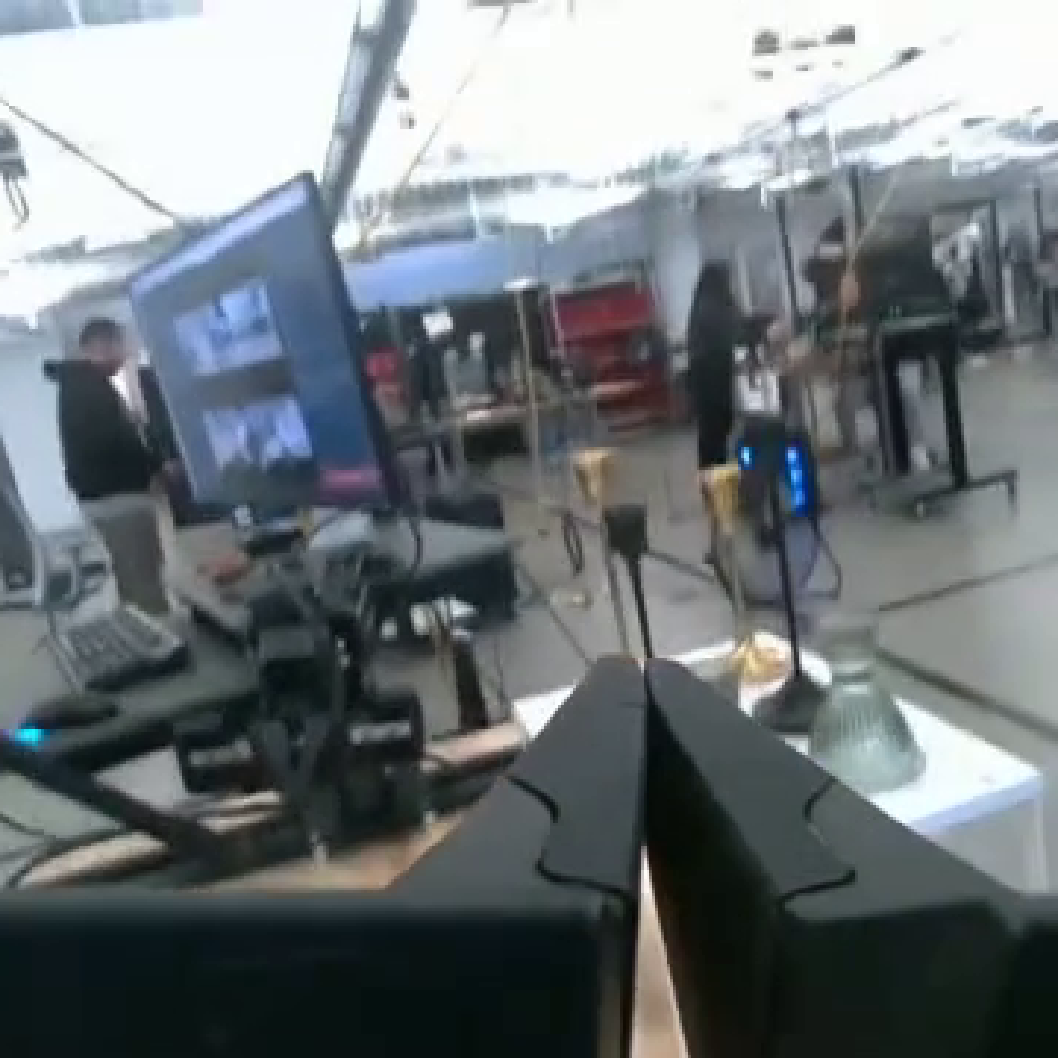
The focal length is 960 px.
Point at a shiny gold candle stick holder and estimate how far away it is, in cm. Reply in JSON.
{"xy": [756, 659], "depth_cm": 74.2}
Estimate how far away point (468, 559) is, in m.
1.44
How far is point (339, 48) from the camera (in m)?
4.16
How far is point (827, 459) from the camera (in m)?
5.06
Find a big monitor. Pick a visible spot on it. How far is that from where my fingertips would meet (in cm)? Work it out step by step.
Where the fingertips would meet: pixel (645, 697), depth ~ 10.9 cm
Big monitor: pixel (239, 298), depth ~ 134.6 cm
Forward = object depth - fingertip depth = 134.6 - 10.9 = 123.7 cm
Right of the fingertips ~ -45.4 cm
Down from the fingertips ~ -35.4 cm
Straight-line distance = sqrt(forward**2 + right**2 + down**2) = sqrt(123.7**2 + (-45.4)**2 + (-35.4)**2) = 136.4 cm
